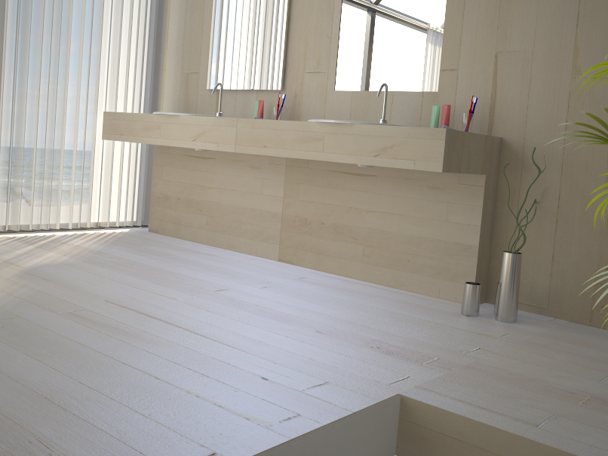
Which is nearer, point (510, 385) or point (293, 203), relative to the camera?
point (510, 385)

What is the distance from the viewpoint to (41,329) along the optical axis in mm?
2184

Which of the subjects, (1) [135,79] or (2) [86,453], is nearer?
(2) [86,453]

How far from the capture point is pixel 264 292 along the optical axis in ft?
9.79

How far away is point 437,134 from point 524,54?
677 mm

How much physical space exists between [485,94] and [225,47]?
1.82 m

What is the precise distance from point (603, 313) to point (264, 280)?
1.52 meters

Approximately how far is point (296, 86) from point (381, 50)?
0.61 metres

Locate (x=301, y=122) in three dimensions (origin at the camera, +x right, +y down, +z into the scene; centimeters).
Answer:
(-1, -50, 312)

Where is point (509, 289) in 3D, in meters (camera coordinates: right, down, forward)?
(0.85, 0.25, 2.74)

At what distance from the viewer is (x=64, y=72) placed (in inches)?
159

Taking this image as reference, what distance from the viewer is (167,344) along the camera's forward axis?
2.13 meters

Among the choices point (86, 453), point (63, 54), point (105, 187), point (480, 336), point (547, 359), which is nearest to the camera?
point (86, 453)

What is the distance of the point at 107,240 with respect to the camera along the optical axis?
408 cm

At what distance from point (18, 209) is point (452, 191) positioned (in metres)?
2.50

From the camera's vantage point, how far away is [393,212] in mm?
3277

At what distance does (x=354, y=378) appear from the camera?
76.4 inches

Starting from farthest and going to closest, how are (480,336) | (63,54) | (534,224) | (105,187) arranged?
(105,187) > (63,54) > (534,224) > (480,336)

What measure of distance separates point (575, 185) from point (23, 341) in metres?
2.21

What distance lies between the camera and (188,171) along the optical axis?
4.28 metres

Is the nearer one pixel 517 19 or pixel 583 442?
pixel 583 442

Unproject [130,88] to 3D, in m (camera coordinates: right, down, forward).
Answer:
(-1.14, -0.92, 4.40)

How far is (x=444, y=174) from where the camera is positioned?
10.1ft
